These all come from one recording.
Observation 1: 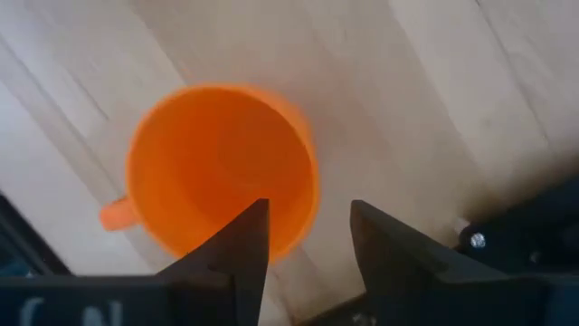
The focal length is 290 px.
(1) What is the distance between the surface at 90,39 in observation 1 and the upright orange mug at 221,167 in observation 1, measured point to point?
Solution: ~13.2 cm
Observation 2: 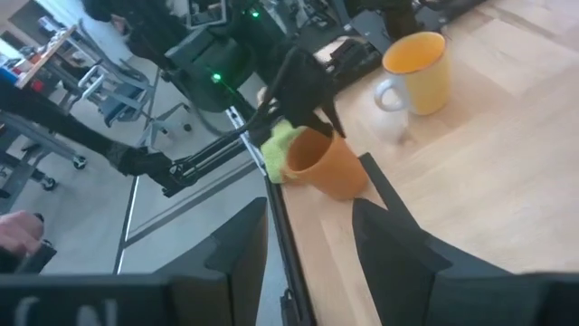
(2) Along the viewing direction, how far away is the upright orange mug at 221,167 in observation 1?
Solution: ~20.8 cm
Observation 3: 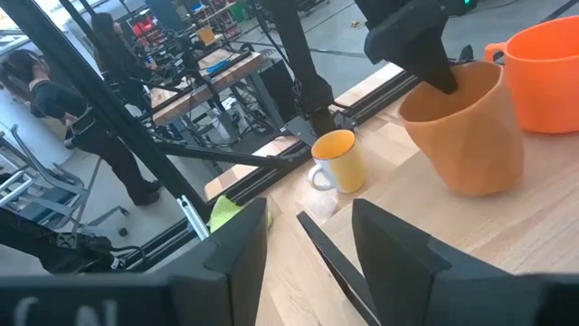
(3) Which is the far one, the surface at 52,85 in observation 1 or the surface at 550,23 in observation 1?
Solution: the surface at 52,85 in observation 1
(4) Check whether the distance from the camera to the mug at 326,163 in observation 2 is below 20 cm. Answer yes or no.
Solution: no
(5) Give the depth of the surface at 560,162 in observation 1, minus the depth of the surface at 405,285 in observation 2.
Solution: 12.9 cm
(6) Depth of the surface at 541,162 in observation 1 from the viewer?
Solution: ~20.0 cm
